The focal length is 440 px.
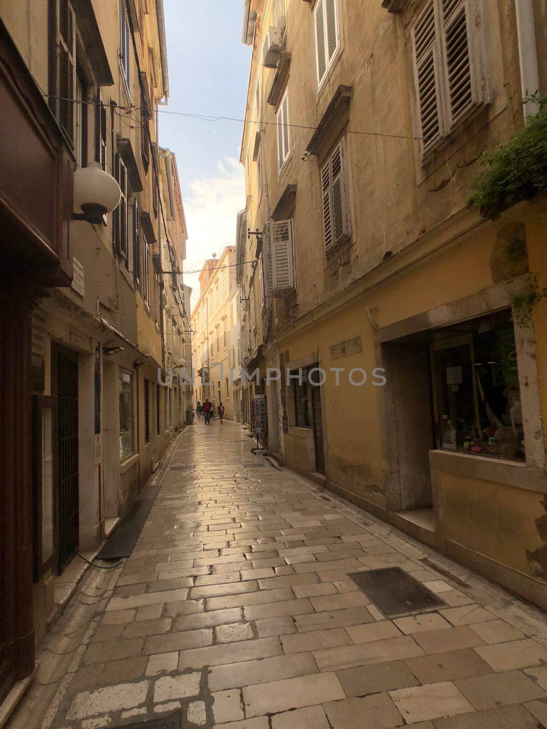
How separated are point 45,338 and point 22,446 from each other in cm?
119

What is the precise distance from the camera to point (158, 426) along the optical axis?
47.1 feet

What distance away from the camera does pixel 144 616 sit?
3.78 m

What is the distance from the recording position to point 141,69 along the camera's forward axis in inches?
438

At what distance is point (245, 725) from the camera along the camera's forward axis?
245 cm

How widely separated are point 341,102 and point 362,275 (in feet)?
10.1

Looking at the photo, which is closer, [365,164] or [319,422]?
[365,164]

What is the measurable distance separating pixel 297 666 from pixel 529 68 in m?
5.02

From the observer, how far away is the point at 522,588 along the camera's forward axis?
3754 millimetres

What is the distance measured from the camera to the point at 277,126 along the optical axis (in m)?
12.6

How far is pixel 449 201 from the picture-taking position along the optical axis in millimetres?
4828

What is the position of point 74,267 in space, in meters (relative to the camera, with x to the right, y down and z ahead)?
(-2.17, -1.05, 4.77)

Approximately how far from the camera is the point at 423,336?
583 cm

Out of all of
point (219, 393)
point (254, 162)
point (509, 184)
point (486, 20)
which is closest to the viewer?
point (509, 184)

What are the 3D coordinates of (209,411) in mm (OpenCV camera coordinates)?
(-4812, 3541, 32420)

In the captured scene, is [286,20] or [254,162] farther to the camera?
[254,162]

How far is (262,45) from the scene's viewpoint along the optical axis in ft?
46.4

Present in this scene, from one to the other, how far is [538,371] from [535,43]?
274 centimetres

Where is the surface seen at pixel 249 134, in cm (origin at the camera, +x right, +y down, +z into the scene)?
(-101, -962, 1842)

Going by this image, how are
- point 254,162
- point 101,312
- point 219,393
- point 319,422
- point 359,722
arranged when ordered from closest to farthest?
point 359,722, point 101,312, point 319,422, point 254,162, point 219,393

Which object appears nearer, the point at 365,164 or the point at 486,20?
the point at 486,20

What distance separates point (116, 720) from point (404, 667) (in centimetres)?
187

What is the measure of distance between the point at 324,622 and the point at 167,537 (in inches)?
124
